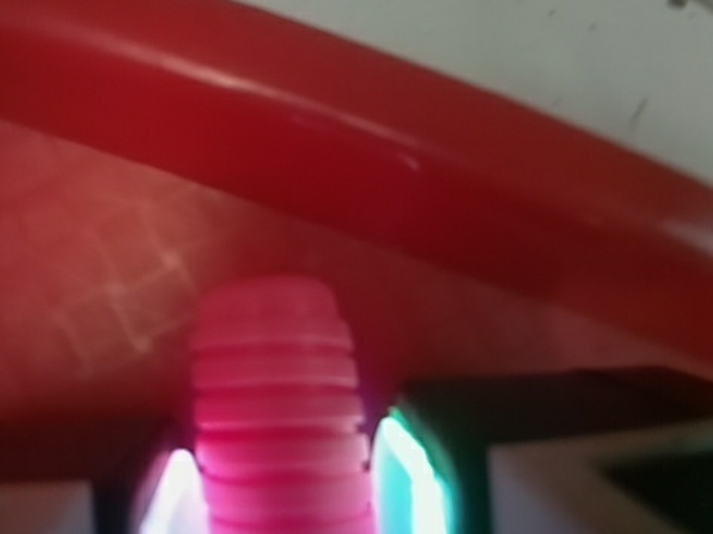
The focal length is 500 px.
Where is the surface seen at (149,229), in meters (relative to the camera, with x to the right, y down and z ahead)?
(-0.029, -0.005, 0.068)

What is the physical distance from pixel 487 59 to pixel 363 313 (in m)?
0.05

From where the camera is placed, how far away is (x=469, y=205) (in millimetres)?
65

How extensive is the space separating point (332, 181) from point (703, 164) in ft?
0.23

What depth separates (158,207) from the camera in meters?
0.07

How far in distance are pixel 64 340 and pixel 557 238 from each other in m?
0.07

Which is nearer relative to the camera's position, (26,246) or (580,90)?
(26,246)

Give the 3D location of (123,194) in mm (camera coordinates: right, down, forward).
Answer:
(-33, -10, 68)

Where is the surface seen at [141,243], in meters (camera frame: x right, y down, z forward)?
(-0.030, -0.003, 0.068)

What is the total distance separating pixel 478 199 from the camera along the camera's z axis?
0.06m

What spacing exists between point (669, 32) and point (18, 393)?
123 millimetres

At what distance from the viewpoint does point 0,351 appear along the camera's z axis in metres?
0.06

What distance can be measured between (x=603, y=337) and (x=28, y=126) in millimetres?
92

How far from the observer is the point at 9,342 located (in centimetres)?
6.3

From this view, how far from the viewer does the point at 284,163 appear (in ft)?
0.21

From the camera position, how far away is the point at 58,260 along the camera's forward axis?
6.5 cm

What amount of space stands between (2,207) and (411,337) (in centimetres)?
6.2

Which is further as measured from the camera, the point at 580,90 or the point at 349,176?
the point at 580,90

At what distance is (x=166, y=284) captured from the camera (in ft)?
0.23

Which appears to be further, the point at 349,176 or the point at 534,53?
the point at 534,53

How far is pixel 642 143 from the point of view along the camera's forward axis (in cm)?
8.9
